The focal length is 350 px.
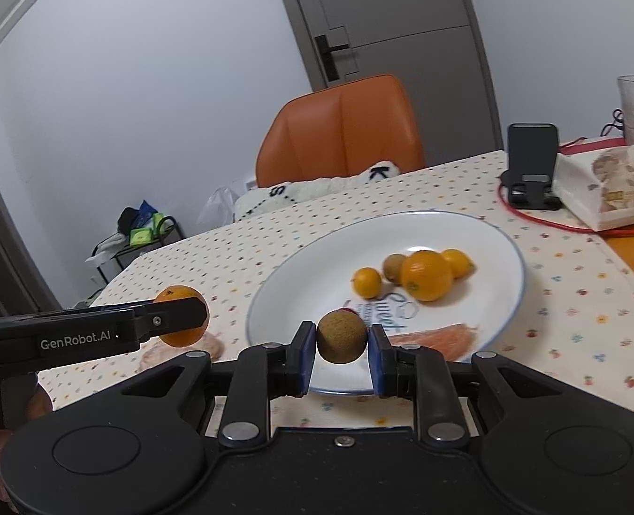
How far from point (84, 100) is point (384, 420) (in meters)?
2.31

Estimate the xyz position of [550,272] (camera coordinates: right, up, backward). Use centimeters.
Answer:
(18.5, -1.4, -23.4)

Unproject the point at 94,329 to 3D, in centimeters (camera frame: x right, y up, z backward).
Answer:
(-9.1, -3.0, -12.0)

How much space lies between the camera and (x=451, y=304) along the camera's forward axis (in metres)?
0.24

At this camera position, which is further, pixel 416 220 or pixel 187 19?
pixel 187 19

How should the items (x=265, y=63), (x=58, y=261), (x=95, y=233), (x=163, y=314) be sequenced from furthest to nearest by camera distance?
(x=58, y=261) → (x=95, y=233) → (x=265, y=63) → (x=163, y=314)

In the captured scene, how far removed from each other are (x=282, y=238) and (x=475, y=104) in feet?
4.99

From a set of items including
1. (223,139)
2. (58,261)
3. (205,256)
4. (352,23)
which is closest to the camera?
(205,256)

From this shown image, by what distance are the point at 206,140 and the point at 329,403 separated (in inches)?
70.58

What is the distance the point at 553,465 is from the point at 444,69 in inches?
70.33

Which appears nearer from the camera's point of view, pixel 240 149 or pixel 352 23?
pixel 352 23

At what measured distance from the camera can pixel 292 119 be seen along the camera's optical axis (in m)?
0.89

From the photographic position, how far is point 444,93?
1.50 meters

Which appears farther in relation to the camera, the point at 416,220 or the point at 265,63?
the point at 265,63

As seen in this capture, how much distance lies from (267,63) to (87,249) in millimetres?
1797

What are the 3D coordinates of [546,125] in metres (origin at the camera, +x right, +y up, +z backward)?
(0.269, 0.157, -0.329)

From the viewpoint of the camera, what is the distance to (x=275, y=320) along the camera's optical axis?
0.894ft

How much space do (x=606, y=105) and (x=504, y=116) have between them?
838 mm

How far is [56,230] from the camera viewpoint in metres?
2.11

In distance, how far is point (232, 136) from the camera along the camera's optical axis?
1.73 metres

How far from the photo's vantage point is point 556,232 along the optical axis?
27.1 cm

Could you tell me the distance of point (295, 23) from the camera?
1.40m

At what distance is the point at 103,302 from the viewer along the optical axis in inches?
20.01
